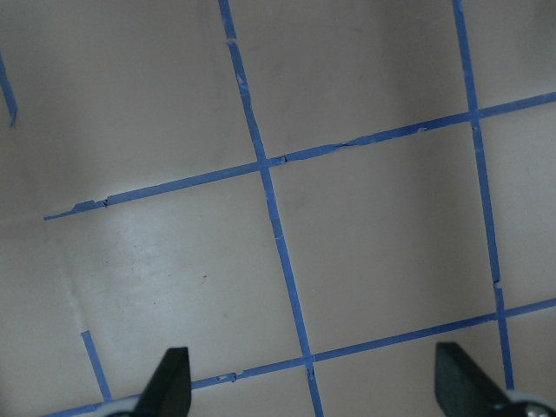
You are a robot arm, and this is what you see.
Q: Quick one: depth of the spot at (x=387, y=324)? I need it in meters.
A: 0.484 m
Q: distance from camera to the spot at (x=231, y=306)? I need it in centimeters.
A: 47.4 cm
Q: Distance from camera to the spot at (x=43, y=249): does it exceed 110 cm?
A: no
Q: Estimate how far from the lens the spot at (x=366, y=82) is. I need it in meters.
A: 0.434 m
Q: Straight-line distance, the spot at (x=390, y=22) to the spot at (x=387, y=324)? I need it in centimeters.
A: 34.0 cm
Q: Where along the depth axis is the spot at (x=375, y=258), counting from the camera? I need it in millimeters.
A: 469 mm
